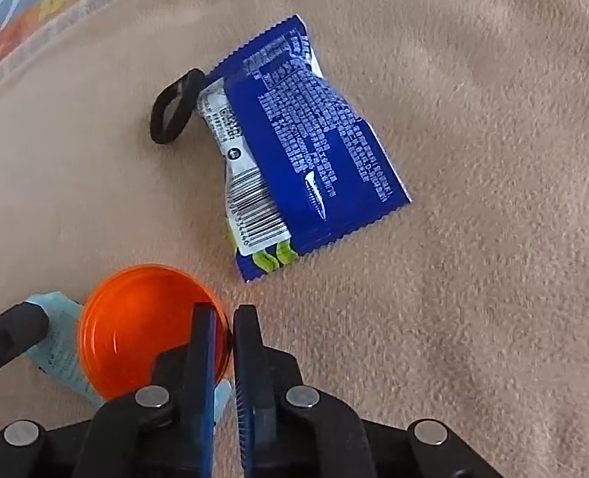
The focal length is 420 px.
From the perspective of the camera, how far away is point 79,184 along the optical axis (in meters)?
0.21

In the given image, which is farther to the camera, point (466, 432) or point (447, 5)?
point (447, 5)

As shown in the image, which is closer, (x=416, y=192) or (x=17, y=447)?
(x=17, y=447)

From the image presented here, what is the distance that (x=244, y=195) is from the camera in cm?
15.3

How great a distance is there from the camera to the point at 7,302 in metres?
0.22

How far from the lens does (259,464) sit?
0.07 metres

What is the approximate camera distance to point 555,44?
0.429 feet

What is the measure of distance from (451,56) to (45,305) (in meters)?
0.21

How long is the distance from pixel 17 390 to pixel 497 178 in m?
0.26

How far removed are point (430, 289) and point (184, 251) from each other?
0.10 meters

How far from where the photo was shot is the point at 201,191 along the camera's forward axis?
0.18 metres

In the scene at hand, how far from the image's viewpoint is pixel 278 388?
0.09 meters

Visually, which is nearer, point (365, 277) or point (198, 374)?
point (198, 374)

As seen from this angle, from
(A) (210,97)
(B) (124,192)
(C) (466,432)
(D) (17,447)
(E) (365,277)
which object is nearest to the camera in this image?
(D) (17,447)

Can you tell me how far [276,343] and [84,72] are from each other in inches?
8.94

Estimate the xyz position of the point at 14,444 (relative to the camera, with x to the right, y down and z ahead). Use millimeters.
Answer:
(-49, 40, 57)

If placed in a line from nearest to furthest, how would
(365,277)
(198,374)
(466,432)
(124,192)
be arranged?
(198,374)
(466,432)
(365,277)
(124,192)

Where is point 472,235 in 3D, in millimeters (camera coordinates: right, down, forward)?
(60, 0, 131)

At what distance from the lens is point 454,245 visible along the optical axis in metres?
0.13

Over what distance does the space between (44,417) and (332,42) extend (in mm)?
238

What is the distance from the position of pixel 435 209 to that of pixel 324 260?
43 mm

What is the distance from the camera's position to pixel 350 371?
13.5 cm

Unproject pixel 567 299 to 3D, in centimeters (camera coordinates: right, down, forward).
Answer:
(8.9, 2.1, 11.3)
